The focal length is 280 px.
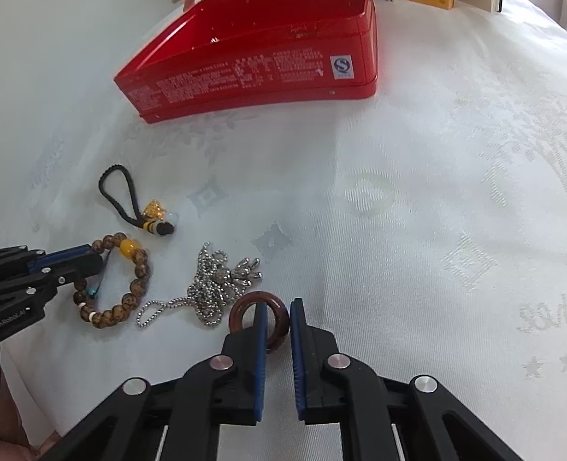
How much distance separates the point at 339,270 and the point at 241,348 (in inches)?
2.66

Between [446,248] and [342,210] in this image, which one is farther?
[342,210]

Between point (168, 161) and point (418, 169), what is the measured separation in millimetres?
195

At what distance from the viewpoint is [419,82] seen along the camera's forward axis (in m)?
0.187

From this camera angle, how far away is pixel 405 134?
0.166 metres

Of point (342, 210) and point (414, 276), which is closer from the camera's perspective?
point (414, 276)

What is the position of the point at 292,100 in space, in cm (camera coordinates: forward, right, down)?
(21.3, 0.7, -10.5)

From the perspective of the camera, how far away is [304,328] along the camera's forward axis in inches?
3.87

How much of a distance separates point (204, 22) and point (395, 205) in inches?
15.86

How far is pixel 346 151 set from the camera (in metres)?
0.173

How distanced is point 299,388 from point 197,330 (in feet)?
0.294

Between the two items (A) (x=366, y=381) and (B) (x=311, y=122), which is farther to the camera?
(B) (x=311, y=122)

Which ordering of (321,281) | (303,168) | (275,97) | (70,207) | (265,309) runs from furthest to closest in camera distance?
(70,207), (275,97), (303,168), (321,281), (265,309)

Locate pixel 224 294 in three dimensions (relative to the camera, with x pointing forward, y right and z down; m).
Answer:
(0.146, -0.031, 0.034)

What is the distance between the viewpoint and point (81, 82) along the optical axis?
2.260ft

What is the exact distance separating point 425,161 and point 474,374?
0.121 meters

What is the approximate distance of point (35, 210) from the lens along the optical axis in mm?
301

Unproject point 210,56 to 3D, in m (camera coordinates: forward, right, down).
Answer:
(0.187, -0.056, -0.136)

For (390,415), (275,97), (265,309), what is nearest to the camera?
(390,415)

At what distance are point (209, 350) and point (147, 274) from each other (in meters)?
0.070

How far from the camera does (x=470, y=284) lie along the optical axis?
0.372 feet

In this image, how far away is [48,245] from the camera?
0.239m

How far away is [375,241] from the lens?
5.47 inches
